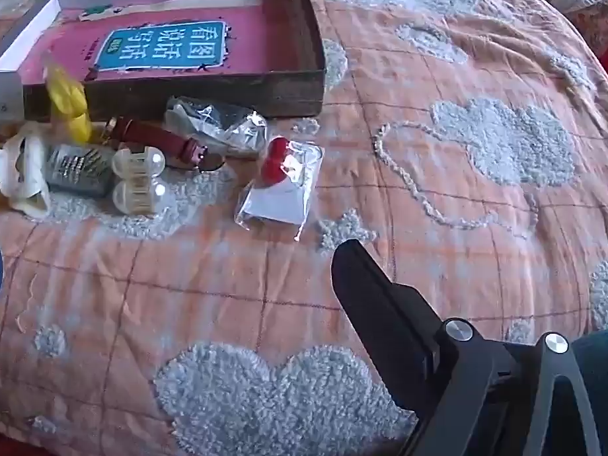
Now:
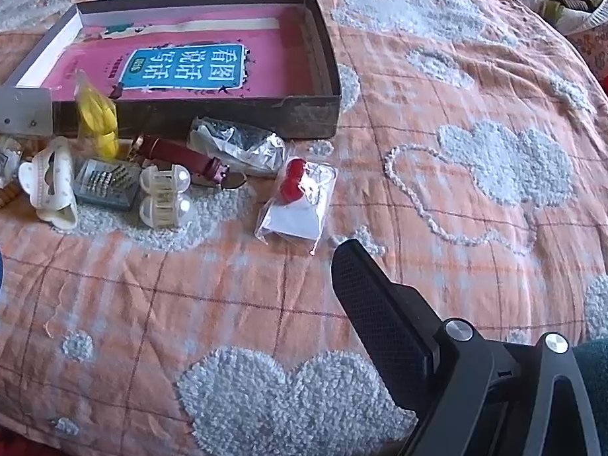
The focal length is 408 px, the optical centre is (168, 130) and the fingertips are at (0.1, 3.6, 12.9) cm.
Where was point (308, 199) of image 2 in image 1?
[292, 180]
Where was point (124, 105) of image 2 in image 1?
[97, 86]
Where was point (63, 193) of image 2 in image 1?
[33, 180]
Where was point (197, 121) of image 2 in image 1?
[172, 101]
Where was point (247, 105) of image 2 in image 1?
[226, 82]
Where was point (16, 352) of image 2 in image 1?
out of view
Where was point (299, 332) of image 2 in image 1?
[284, 325]
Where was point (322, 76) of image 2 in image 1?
[306, 51]
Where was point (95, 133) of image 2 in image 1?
[66, 116]
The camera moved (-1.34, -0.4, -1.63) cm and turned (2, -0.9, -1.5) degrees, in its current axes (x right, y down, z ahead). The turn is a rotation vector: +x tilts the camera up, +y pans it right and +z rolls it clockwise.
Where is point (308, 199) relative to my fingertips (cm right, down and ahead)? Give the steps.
Same point in image 1: (292, 180)
Lens distortion: too large to triangulate
Depth ≈ 25.9 cm
Right of the camera ≈ 9.4 cm
Down from the camera ≈ 4.6 cm
Offset = (right, down, depth) − fingertips = (9.4, 4.6, 25.9) − (0.1, 3.6, 12.9) = (9.3, 1.0, 13.0) cm
Between the fingers? no
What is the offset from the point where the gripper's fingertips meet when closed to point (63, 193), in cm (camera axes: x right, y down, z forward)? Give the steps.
Same point in image 1: (33, 180)
Lens distortion: too large to triangulate
Depth ≈ 27.9 cm
Right of the camera ≈ -7.4 cm
Down from the camera ≈ 4.4 cm
Offset = (right, down, depth) − fingertips = (-7.4, 4.4, 27.9) − (0.1, 3.6, 12.9) = (-7.5, 0.8, 15.0) cm
Between the fingers? no
